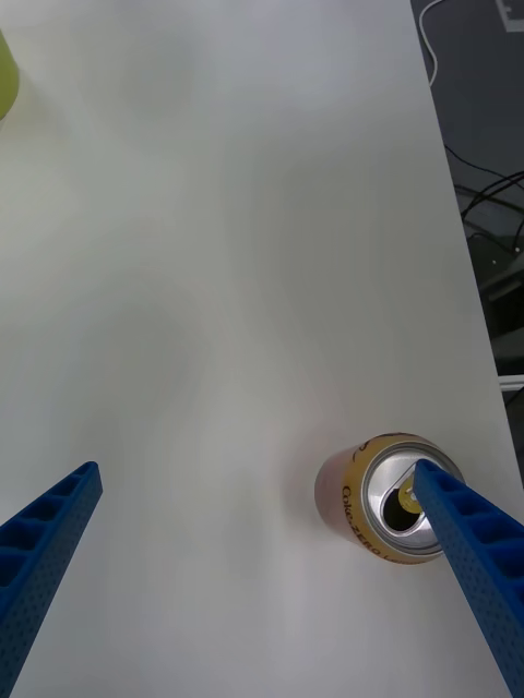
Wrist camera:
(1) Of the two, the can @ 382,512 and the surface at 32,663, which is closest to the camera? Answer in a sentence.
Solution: The can @ 382,512 and the surface at 32,663 differ in depth, and the closer of them is the can @ 382,512.
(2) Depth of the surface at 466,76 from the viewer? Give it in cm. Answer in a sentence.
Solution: Seen from the camera, the surface at 466,76 lies at a depth of 149.7cm.
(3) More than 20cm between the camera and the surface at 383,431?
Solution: Yes
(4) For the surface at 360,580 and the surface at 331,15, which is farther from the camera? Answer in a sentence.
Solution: Comparing the surface at 331,15 and the surface at 360,580, the more distant object is the surface at 331,15.
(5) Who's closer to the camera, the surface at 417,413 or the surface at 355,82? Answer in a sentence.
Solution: Depth-wise, of the surface at 417,413 and the surface at 355,82, the nearer is the surface at 417,413.
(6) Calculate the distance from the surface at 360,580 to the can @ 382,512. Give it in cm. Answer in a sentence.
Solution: The direct distance between the surface at 360,580 and the can @ 382,512 works out to 13.4cm.
